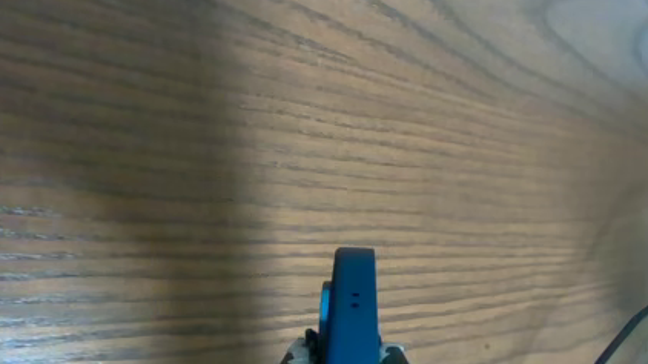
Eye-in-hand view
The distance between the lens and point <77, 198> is fourteen centimetres.
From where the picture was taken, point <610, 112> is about thirty-three centimetres away.
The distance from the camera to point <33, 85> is thirteen centimetres.
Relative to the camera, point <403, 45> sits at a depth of twenty-one centimetres.
